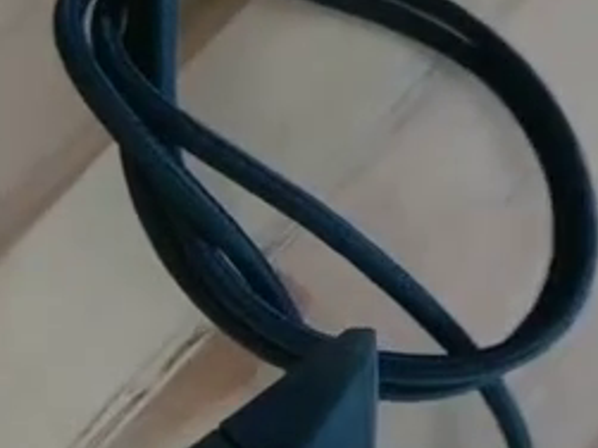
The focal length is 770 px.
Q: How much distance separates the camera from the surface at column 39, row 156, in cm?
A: 18.2
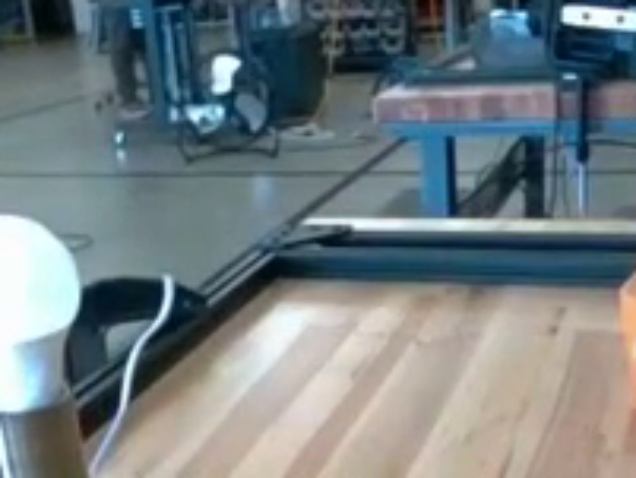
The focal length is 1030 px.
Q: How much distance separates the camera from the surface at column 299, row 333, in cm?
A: 69.9
